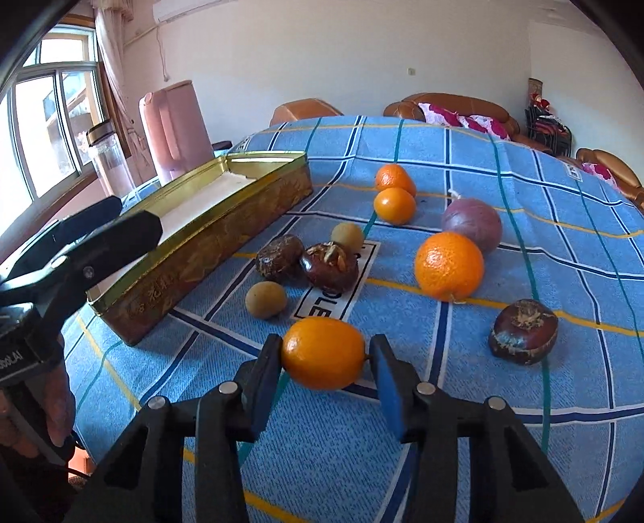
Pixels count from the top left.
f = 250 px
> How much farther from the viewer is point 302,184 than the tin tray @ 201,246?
0.089 m
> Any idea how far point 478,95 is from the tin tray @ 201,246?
3.659 m
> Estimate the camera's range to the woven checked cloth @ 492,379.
0.107 m
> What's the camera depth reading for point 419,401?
0.068 m
